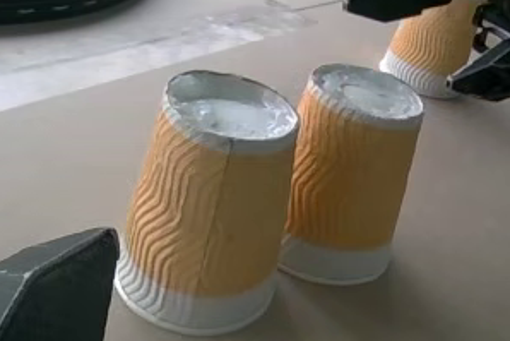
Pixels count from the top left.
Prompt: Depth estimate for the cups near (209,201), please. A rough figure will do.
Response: Depth: 10 inches.

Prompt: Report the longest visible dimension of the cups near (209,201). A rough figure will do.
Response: I make the cups near (209,201) about 4 inches.

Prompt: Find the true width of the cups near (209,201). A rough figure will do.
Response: My estimate is 2 inches.

